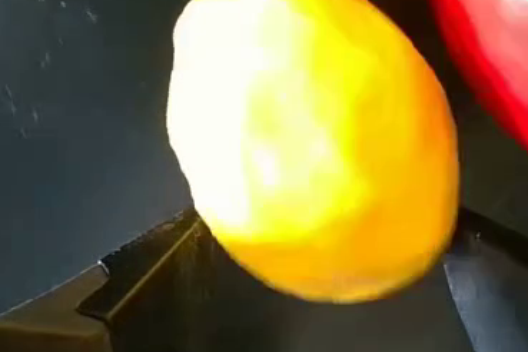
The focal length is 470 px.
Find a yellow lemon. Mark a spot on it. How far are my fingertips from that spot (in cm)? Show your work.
Where the fingertips would meet: pixel (332, 229), depth ~ 11.0 cm
Yellow lemon: pixel (309, 122), depth ~ 7.4 cm
Ahead = object depth - fingertip depth = 7.4 - 11.0 = -3.6 cm
Right of the fingertips ~ -0.7 cm
Down from the fingertips ~ -2.3 cm
Distance = sqrt(ahead**2 + right**2 + down**2) = sqrt((-3.6)**2 + (-0.7)**2 + (-2.3)**2) = 4.3 cm
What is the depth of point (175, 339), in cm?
8.0
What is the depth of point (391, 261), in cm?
8.2
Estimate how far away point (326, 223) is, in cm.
7.7
